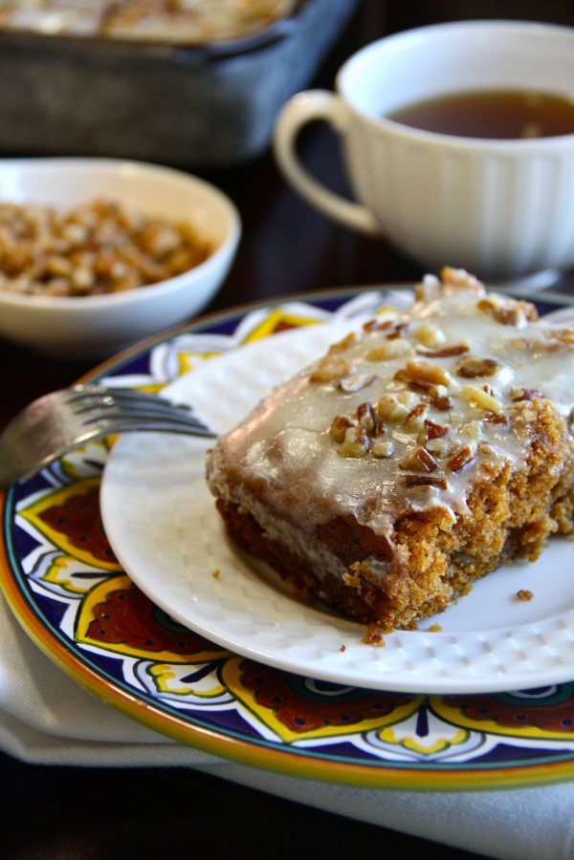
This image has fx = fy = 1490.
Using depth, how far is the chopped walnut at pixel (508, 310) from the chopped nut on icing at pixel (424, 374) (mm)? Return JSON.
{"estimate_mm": 38}
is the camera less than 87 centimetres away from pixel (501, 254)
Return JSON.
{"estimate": true}
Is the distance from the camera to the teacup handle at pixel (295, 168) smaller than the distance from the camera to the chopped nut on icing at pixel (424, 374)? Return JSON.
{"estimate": false}
